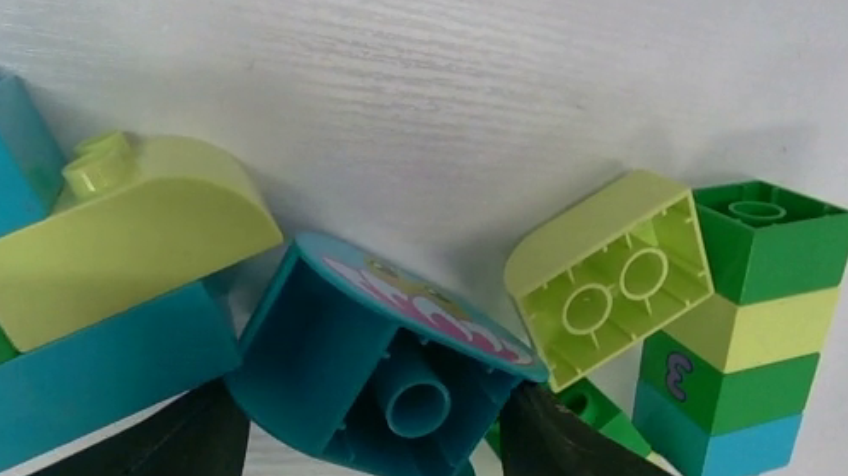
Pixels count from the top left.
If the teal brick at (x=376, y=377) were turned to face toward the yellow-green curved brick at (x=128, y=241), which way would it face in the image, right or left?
left
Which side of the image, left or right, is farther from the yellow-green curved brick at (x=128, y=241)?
right
